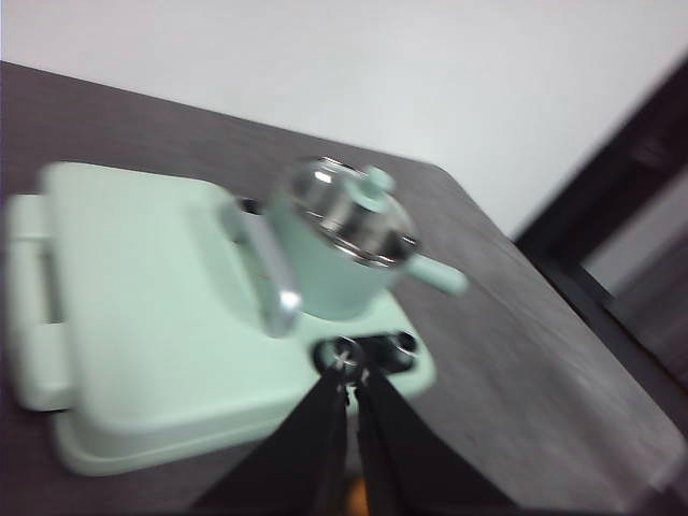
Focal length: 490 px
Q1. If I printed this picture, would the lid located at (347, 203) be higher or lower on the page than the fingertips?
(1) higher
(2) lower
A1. (1) higher

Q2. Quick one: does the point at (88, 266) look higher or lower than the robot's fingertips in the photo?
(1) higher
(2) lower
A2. (1) higher

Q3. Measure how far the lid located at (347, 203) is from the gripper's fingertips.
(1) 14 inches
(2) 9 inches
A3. (1) 14 inches

